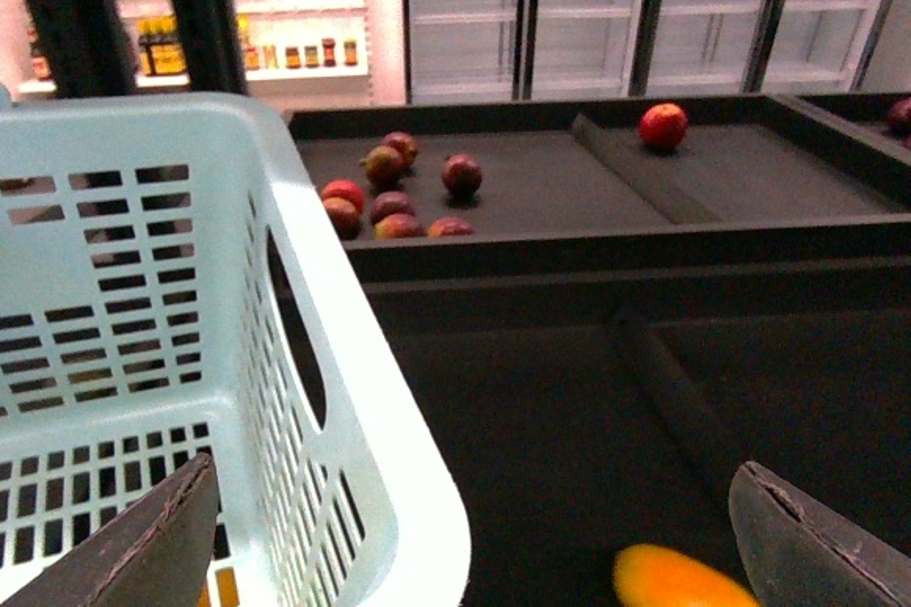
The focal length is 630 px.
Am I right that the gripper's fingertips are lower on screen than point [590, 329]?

yes

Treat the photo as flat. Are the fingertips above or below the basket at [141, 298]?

below

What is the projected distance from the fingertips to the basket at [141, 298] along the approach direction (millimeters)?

239

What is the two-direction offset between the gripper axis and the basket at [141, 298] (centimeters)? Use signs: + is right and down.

(-16.7, 8.5)

